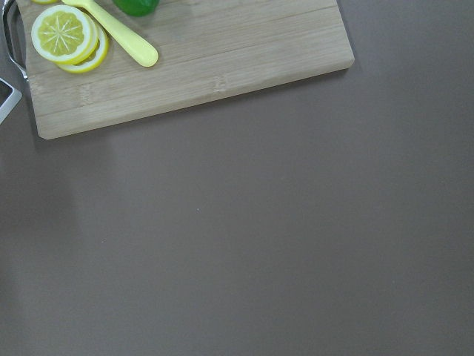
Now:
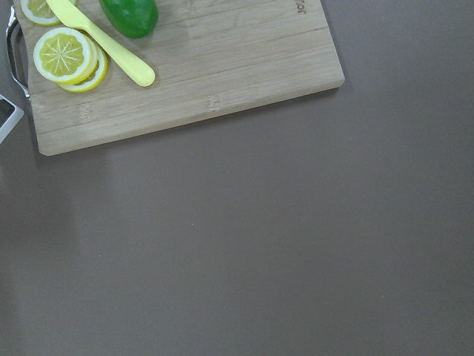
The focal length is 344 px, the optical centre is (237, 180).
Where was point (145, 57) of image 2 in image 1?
[148, 36]
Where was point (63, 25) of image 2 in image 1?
[62, 3]
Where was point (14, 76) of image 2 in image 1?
[11, 57]
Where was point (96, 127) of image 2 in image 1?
[97, 110]
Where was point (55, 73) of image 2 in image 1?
[54, 52]
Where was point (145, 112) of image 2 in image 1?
[148, 93]
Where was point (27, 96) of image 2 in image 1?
[24, 77]
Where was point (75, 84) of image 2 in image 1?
[74, 64]
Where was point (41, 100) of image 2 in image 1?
[40, 81]
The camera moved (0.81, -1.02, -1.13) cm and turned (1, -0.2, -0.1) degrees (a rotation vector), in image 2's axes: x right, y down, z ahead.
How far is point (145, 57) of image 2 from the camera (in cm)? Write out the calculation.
Match in image 1: (148, 36)
Lens distortion: small
Corrected for the turn = (148, 36) rotated by (-1, 0.2, 0.1) degrees = (150, 43)
Disparity in y = 43 - 57 = -14 px
Pixels from centre = 43 - 180 = -137 px
Depth = (focal length * move down - pixels from centre * move ahead) / disparity = (344 * (-1.02) - (-137) * (-1.13)) / (-14) = (-350.88 - 154.81) / (-14) = -505.69 / (-14) = 36.1 cm
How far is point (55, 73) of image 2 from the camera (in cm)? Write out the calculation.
Match in image 1: (54, 52)
Lens distortion: small
Corrected for the turn = (54, 52) rotated by (-1, 0.2, 0.1) degrees = (57, 59)
Disparity in y = 59 - 73 = -14 px
Pixels from centre = 59 - 180 = -121 px
Depth = (focal length * move down - pixels from centre * move ahead) / disparity = (344 * (-1.02) - (-121) * (-1.13)) / (-14) = (-350.88 - 136.73) / (-14) = -487.61 / (-14) = 34.8 cm
